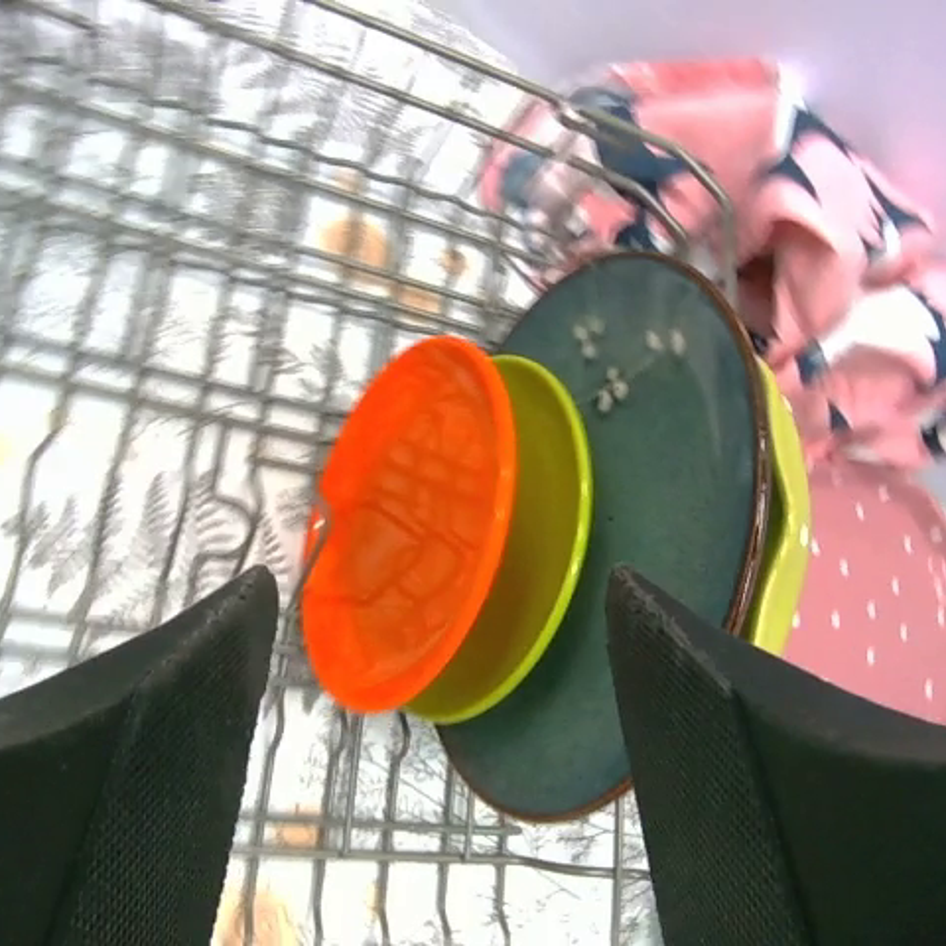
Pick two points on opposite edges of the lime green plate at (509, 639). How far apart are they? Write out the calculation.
Actual size ~ 12.3 cm
Edge pixels: (476, 713), (557, 382)
Apparent size = sqrt((557 - 476)**2 + (713 - 382)**2) = 341 px
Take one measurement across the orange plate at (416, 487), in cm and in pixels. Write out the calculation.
Actual size ~ 14.4 cm
Edge pixels: (384, 711), (439, 338)
Apparent size = sqrt((439 - 384)**2 + (711 - 338)**2) = 377 px
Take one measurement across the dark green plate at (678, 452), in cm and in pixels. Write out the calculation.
Actual size ~ 18.8 cm
Edge pixels: (571, 816), (661, 256)
Apparent size = sqrt((661 - 571)**2 + (816 - 256)**2) = 567 px
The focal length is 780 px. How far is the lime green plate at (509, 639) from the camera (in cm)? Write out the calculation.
Depth = focal length * actual size / apparent size = 780 * 12.3 / 341 = 28.1 cm
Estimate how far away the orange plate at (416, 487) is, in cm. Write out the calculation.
Depth = focal length * actual size / apparent size = 780 * 14.4 / 377 = 29.8 cm
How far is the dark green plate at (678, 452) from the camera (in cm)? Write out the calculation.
Depth = focal length * actual size / apparent size = 780 * 18.8 / 567 = 25.9 cm
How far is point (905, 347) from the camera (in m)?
0.377
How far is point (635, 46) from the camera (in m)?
0.467
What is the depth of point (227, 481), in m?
0.360
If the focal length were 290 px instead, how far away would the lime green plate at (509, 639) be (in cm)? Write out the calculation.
Depth = focal length * actual size / apparent size = 290 * 12.3 / 341 = 10.5 cm
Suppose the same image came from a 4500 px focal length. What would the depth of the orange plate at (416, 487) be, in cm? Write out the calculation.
Depth = focal length * actual size / apparent size = 4500 * 14.4 / 377 = 171.9 cm
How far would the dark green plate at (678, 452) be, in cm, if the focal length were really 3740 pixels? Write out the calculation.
Depth = focal length * actual size / apparent size = 3740 * 18.8 / 567 = 124.0 cm
